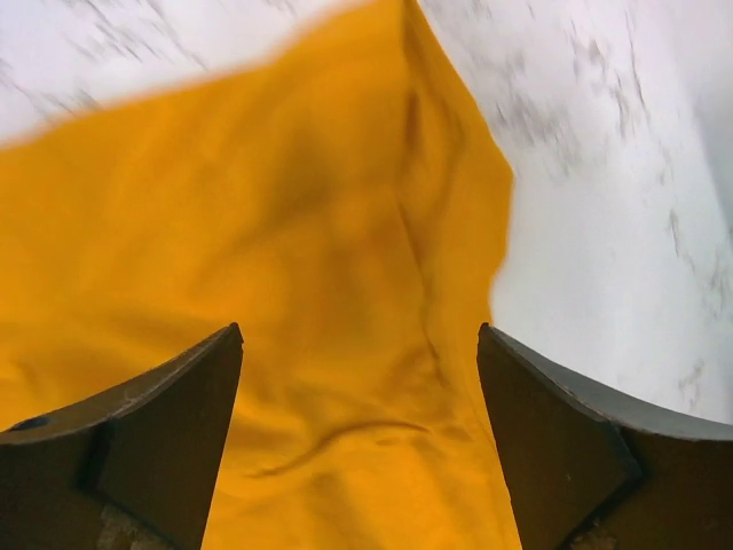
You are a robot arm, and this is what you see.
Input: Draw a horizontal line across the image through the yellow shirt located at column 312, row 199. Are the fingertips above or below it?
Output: Below
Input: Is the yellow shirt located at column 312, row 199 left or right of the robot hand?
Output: Left
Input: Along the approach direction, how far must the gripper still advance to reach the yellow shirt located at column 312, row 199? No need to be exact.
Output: Roughly 0.07 m
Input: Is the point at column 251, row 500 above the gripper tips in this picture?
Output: No
